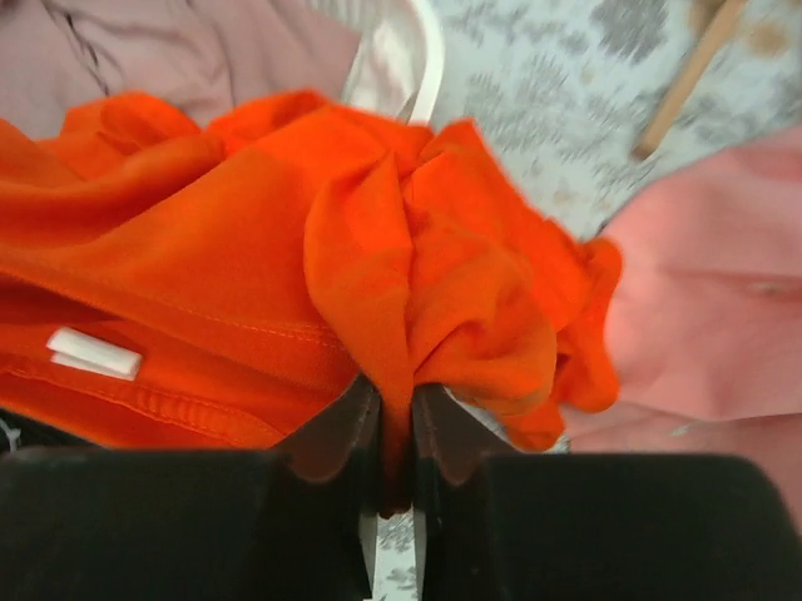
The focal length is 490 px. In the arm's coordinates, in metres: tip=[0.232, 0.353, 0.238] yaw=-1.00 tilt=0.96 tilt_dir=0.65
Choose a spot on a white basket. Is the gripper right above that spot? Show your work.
White basket: pixel (414, 18)
Where the gripper would land: (396, 369)
Offset right in the picture ≈ -0.009 m (measured in the arm's xy plane; from this camera angle, the point appears right of the landing spot)
Offset up in the picture ≈ 0.212 m
Picture right, in the arm's axes = (cos(yaw), sin(yaw)) = (cos(-1.00), sin(-1.00)) = (0.540, -0.841)
Picture up, in the arm's axes = (-sin(yaw), cos(yaw)) = (0.841, 0.540)
Move = offset right × picture right + offset up × picture up = -0.009 × (0.540, -0.841) + 0.212 × (0.841, 0.540) = (0.173, 0.122) m
Goal = tip + move = (0.232, 0.353) + (0.173, 0.122) = (0.405, 0.475) m
Length of the move = √(0.173² + 0.122²) = 0.212 m
Lined up (within 0.02 m)? 0.212 ≥ 0.02, so no
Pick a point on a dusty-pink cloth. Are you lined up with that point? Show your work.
Dusty-pink cloth: pixel (706, 316)
Where the gripper would land: (396, 369)
Offset right in the picture ≈ 0.181 m
Offset up in the picture ≈ 0.028 m
Picture right, in the arm's axes = (cos(yaw), sin(yaw)) = (cos(-1.00), sin(-1.00)) = (0.540, -0.841)
Picture up, in the arm's axes = (-sin(yaw), cos(yaw)) = (0.841, 0.540)
Move = offset right × picture right + offset up × picture up = 0.181 × (0.540, -0.841) + 0.028 × (0.841, 0.540) = (0.121, -0.137) m
Goal = tip + move = (0.232, 0.353) + (0.121, -0.137) = (0.353, 0.216) m
Length of the move = √(0.121² + (-0.137)²) = 0.183 m
Lined up (within 0.02 m)? 0.183 ≥ 0.02, so no
